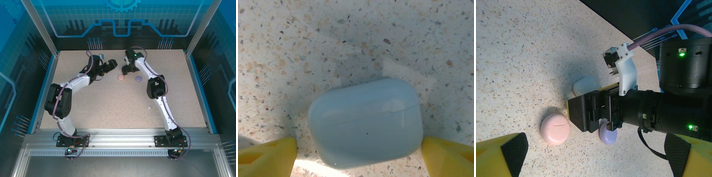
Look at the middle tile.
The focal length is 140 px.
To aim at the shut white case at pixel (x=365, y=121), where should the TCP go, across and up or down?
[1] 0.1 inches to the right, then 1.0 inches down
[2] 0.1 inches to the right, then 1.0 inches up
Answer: 2
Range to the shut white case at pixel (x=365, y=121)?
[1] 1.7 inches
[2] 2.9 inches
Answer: 2
